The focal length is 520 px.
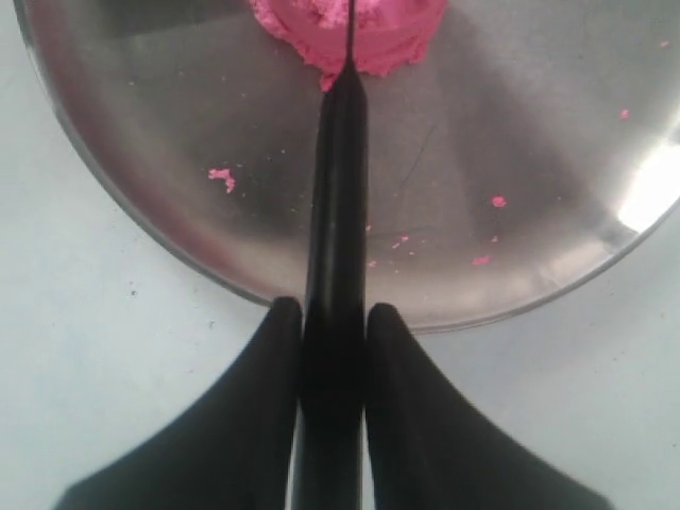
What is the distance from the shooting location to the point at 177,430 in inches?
2.70

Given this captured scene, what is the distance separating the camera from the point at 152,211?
173mm

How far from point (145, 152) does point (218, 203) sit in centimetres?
2.9

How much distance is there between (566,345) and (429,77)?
0.116 metres

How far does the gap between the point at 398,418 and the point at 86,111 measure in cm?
14.6

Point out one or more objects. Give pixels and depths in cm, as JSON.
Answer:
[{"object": "knife", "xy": [337, 191], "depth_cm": 11.7}, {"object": "dough", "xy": [361, 31], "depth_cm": 16.9}]

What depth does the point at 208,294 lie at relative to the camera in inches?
7.46

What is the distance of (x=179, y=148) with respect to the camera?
17.6 centimetres

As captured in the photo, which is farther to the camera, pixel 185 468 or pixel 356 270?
pixel 356 270

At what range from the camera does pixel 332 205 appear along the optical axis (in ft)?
0.381

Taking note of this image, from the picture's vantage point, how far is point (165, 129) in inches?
6.89

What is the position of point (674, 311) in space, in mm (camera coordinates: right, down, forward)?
(132, 32, 207)

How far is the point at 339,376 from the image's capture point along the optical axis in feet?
0.325

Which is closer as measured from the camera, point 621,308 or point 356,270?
point 356,270

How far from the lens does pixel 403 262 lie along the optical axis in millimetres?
188

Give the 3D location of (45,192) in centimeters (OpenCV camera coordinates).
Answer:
(-10.0, -1.2, 18.0)
